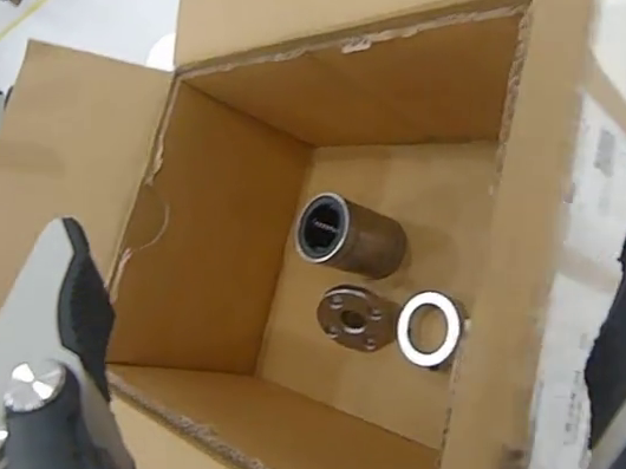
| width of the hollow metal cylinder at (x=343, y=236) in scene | 1.9 inches |
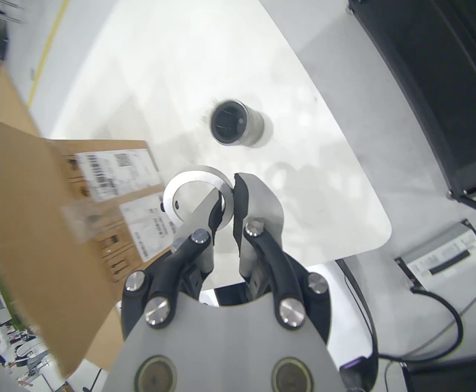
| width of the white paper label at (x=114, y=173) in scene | 2.9 inches |
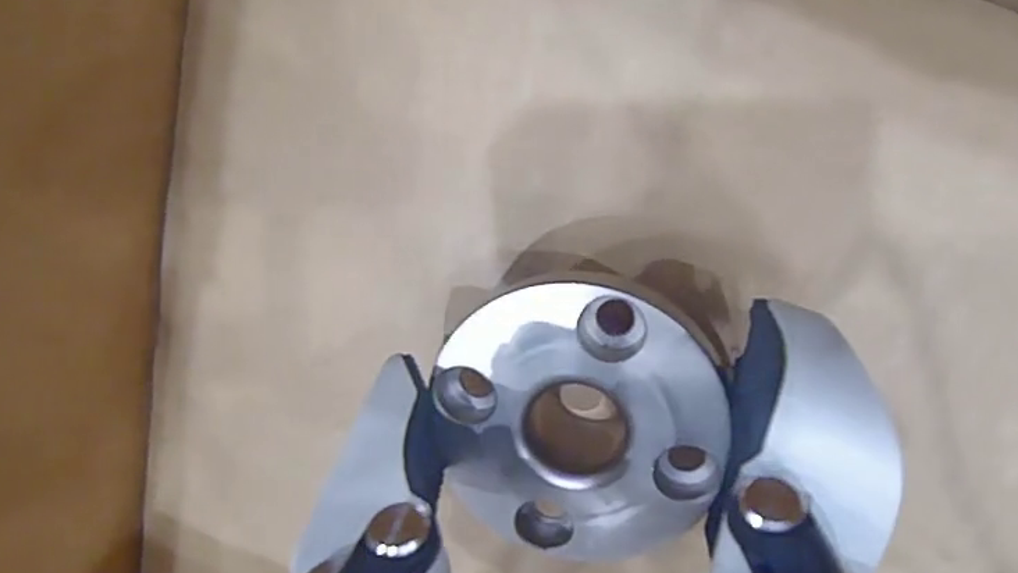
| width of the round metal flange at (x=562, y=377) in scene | 1.8 inches |
